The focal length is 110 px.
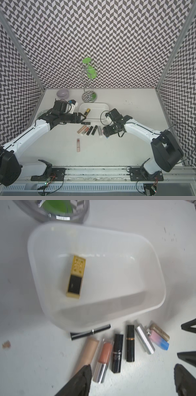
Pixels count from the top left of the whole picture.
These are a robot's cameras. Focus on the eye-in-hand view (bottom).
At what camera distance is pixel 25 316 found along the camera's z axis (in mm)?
230

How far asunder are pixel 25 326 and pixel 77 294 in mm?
98

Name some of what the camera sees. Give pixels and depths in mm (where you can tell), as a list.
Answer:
- gold-and-black lipstick (75, 277): 241 mm
- thin black stick (91, 331)
- white storage box (156, 264): 248 mm

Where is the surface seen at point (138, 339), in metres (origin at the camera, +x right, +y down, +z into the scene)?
(0.107, 0.105, 0.270)

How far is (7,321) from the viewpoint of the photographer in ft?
0.732

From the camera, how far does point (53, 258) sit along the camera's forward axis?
0.261 metres

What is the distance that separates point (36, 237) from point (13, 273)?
8.2cm

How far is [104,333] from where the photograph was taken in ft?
0.831

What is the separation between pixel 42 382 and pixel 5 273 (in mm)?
187

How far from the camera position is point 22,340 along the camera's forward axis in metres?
0.221

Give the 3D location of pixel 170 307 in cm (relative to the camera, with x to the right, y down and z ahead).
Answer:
(24.0, 2.8, 31.8)

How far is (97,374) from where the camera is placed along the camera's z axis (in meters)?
0.219

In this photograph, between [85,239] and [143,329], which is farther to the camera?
[143,329]

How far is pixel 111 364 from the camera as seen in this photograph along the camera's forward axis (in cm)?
24.2

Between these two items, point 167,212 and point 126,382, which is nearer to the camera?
point 126,382

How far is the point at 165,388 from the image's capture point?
256mm

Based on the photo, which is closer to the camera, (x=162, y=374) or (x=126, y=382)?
(x=126, y=382)

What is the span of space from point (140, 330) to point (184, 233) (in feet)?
1.568
